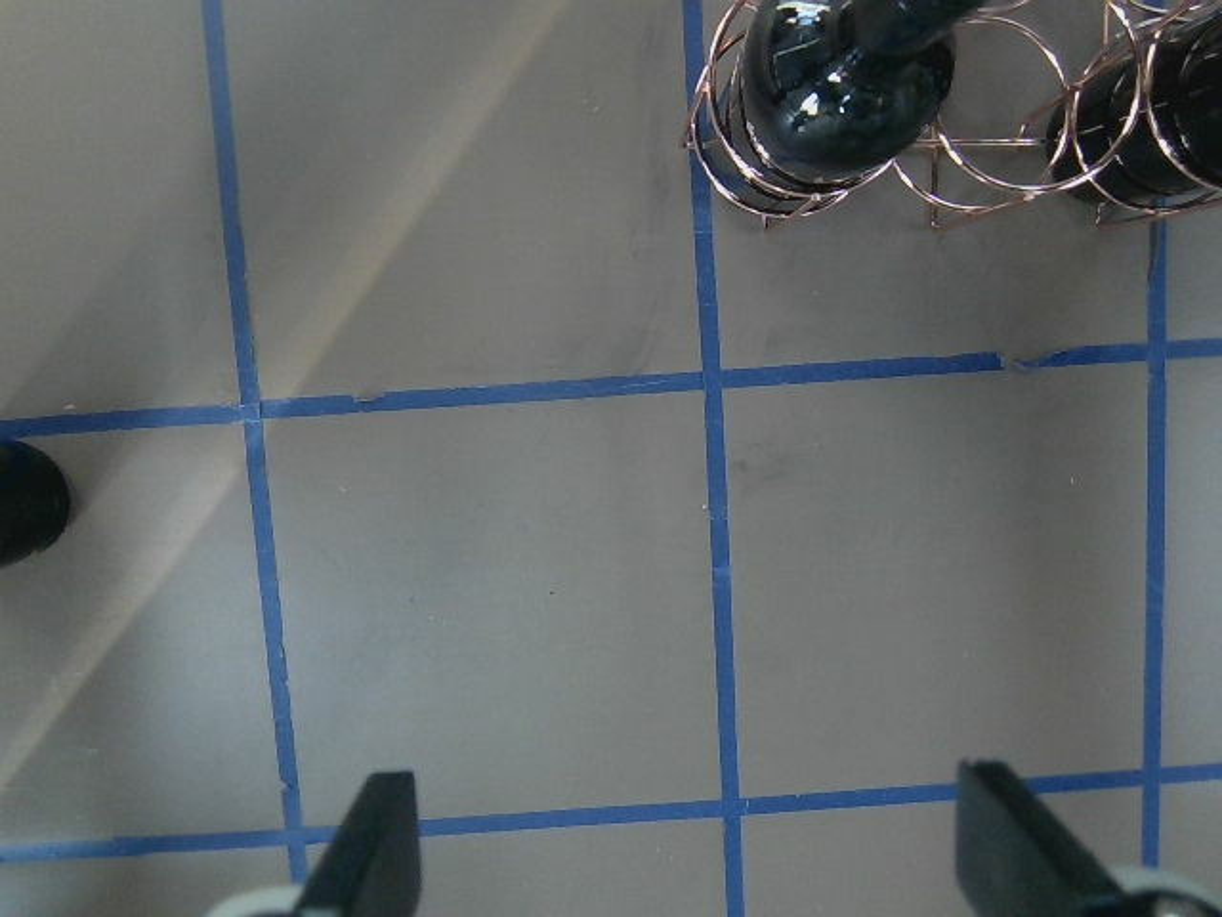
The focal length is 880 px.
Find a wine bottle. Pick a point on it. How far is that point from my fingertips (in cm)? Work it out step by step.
Where the fingertips would meet: pixel (682, 784), depth ≈ 16.0 cm
Wine bottle: pixel (846, 77), depth ≈ 27.9 cm
Ahead = object depth − fingertip depth = 27.9 − 16.0 = 11.9 cm
Right of the fingertips ≈ 6.0 cm
Down from the fingertips ≈ -17.9 cm
Distance = √(ahead² + right² + down²) = √(11.9² + 6.0² + (-17.9)²) = 22.3 cm
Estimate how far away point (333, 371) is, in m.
0.46
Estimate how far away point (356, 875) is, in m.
0.11
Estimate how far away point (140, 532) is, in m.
0.47
